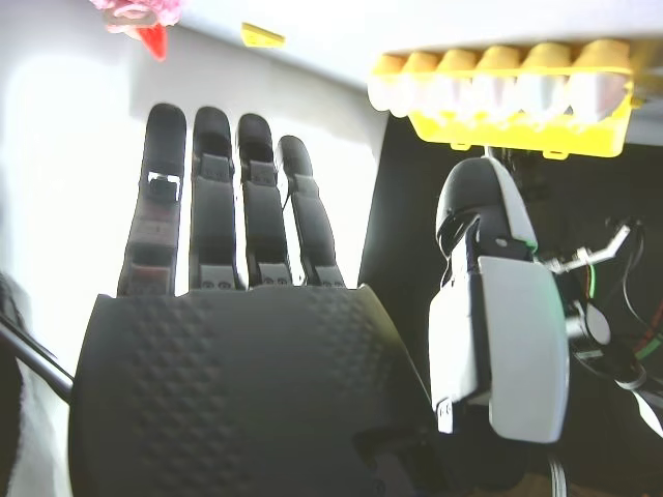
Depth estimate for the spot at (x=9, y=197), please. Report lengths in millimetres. About 328 millimetres
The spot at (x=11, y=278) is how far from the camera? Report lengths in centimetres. About 34.7 centimetres
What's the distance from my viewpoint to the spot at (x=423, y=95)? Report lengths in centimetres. About 35.8 centimetres
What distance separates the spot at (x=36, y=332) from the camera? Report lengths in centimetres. About 37.0 centimetres
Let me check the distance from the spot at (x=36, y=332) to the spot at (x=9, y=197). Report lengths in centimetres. About 15.8 centimetres
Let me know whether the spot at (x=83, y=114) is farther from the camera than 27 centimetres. Yep
